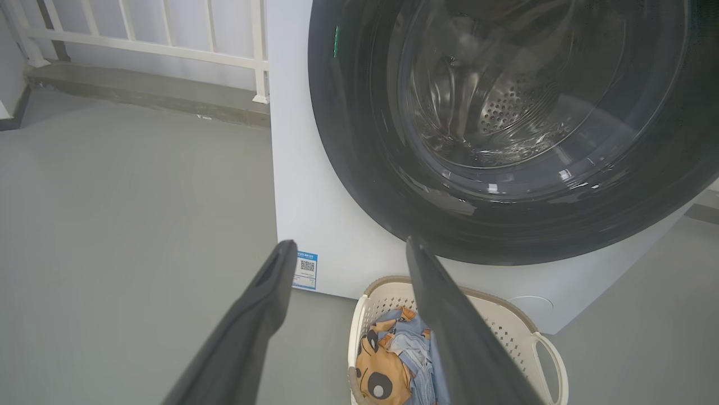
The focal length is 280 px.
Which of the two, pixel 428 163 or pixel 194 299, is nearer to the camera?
pixel 428 163

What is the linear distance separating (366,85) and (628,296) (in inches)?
34.53

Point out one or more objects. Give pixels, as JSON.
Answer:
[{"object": "large round glossy black door", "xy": [505, 112]}]

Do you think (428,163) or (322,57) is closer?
(322,57)

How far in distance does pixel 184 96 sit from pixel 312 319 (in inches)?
43.67

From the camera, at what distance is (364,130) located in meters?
0.327

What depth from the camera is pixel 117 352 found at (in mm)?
439

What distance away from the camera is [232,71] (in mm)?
1204

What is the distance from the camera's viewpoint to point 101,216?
666 mm

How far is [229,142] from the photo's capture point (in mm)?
1038

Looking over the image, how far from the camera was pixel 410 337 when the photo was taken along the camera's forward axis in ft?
1.538

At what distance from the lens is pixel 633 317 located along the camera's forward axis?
24.78 inches

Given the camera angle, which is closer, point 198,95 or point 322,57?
point 322,57

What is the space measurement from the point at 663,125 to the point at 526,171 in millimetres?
145

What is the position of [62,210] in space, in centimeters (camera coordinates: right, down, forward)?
(-72.4, 4.7, 66.2)

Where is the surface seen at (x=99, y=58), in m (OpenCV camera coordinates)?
(-1.175, -0.612, 1.235)

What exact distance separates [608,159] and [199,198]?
0.860 meters

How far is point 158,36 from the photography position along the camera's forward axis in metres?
1.102
